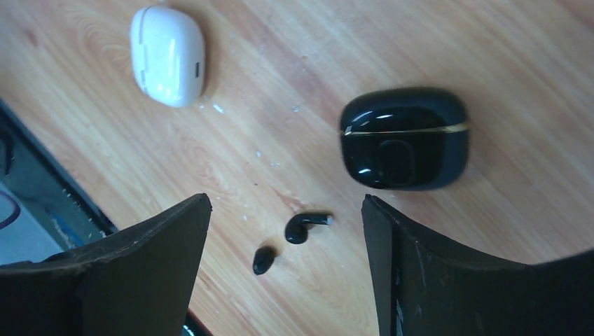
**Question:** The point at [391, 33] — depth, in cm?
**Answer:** Approx. 12.8 cm.

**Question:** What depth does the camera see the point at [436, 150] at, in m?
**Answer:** Approx. 0.117 m.

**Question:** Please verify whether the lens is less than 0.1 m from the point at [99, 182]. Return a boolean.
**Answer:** False

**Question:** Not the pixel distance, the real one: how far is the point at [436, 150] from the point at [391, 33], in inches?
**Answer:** Approx. 2.1 in.

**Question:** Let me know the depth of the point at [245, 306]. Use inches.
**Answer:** Approx. 10.3 in.

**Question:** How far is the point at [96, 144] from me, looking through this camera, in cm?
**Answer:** Approx. 27.0 cm.

